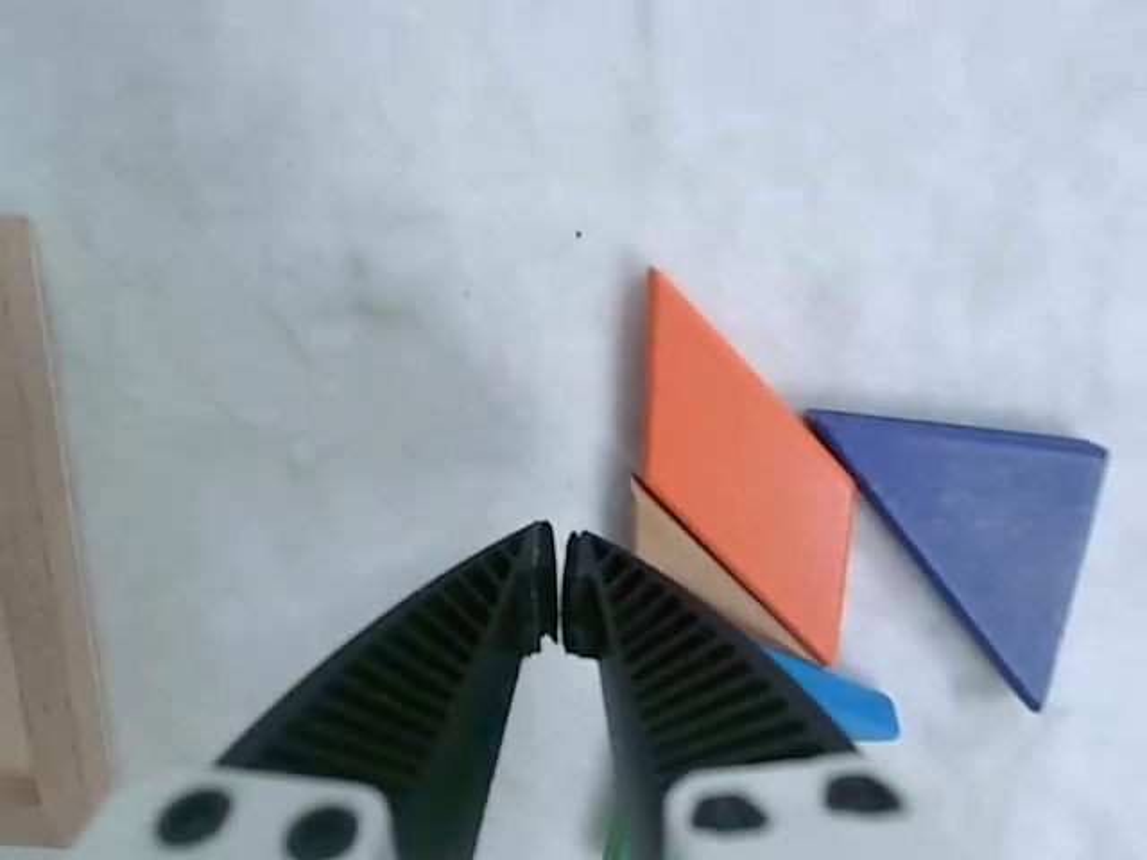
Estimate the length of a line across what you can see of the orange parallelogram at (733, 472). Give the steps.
Real span ≈ 2.5 cm
Edge pixels: (681, 522), (795, 415)
Span in pixels = √((795 - 681)² + (522 - 415)²) = 156 px
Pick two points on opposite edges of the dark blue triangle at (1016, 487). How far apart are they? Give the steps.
Real span ≈ 3.2 cm
Edge pixels: (918, 564), (1080, 439)
Span in pixels = √((1080 - 918)² + (564 - 439)²) = 205 px
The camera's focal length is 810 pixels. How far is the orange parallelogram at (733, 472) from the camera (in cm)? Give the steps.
Depth = focal length · real span / span in pixels = 810 · 2.5 / 156 = 13.0 cm
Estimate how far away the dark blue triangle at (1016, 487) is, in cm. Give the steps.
Depth = focal length · real span / span in pixels = 810 · 3.2 / 205 = 12.6 cm
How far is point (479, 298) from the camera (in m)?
0.132
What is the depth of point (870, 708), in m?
0.143
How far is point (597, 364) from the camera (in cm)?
13.5
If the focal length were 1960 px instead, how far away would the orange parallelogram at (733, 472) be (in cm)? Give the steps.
Depth = focal length · real span / span in pixels = 1960 · 2.5 / 156 = 31.4 cm
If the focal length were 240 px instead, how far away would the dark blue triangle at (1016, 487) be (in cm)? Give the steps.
Depth = focal length · real span / span in pixels = 240 · 3.2 / 205 = 3.7 cm
